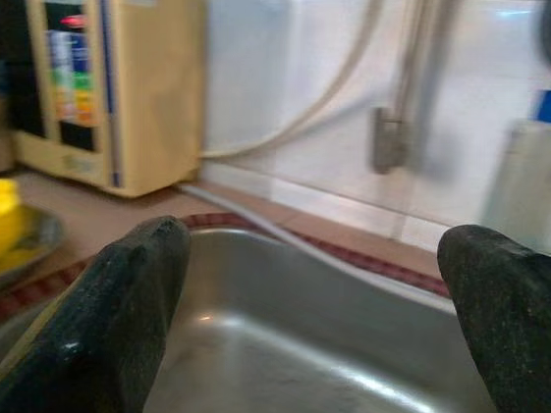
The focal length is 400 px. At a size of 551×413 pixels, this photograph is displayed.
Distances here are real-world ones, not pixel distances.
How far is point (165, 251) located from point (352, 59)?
43.2 centimetres

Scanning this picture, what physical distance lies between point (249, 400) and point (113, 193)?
1.013 feet

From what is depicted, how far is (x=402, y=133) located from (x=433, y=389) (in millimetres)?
278

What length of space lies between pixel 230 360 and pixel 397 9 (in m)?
0.445

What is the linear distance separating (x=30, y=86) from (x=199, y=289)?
32.3 cm

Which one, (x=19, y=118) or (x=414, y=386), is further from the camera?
(x=19, y=118)

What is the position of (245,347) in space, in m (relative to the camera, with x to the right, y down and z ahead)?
(-0.039, 0.178, 0.491)

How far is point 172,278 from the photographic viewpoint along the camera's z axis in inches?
3.42

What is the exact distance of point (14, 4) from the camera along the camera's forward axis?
0.454 m

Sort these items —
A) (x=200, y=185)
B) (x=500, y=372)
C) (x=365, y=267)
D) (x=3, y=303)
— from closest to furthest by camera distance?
(x=500, y=372), (x=3, y=303), (x=365, y=267), (x=200, y=185)

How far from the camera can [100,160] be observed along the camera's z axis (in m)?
0.461

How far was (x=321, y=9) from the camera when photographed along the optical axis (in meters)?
0.464

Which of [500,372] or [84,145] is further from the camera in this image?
[84,145]

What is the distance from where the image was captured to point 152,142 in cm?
46.9

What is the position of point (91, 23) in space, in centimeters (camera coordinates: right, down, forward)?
(-19.2, -19.1, 40.9)

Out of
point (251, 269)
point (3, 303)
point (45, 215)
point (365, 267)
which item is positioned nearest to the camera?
point (3, 303)

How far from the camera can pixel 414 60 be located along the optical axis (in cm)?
40.3

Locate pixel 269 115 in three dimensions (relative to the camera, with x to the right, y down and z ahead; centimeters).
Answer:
(-0.9, -12.2, 52.7)

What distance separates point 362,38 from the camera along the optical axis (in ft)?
1.468

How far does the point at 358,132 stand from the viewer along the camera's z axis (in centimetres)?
47.6

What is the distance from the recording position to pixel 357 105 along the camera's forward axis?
46.9 centimetres

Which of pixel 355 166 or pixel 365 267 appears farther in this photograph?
pixel 355 166

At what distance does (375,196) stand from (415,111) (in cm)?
11.1
